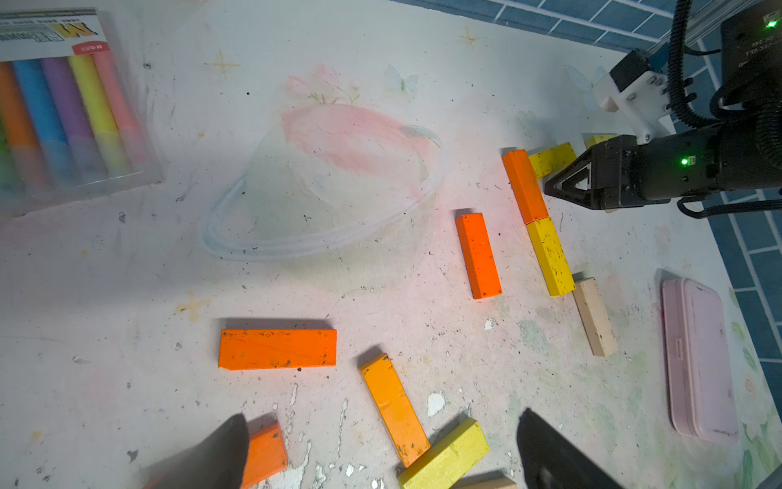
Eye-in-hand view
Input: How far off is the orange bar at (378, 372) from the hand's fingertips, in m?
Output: 0.154 meters.
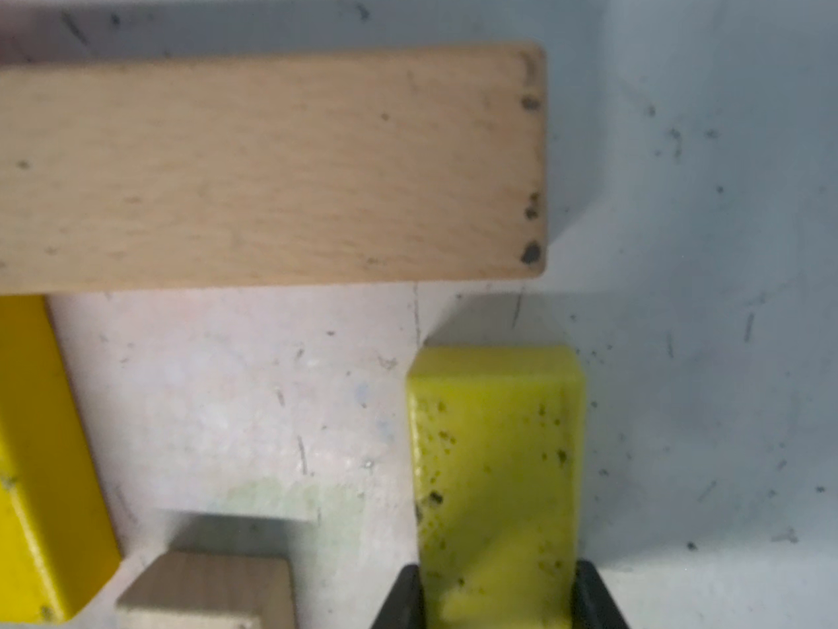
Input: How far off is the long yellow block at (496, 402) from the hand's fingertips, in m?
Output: 0.046 meters.
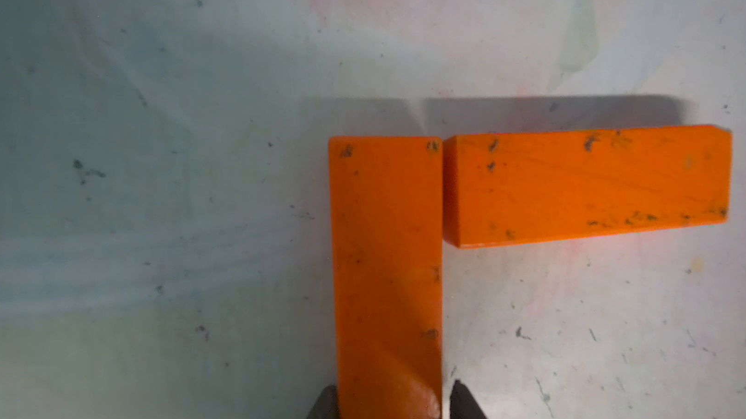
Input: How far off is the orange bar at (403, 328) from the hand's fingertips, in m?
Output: 0.028 meters.
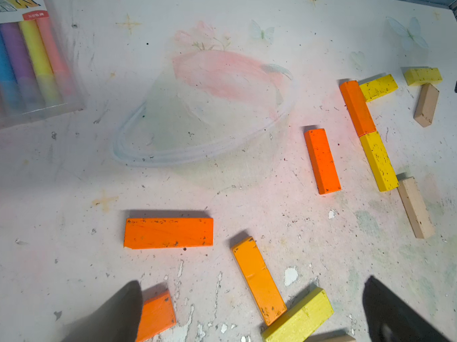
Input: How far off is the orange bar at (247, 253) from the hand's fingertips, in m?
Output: 0.174 meters.
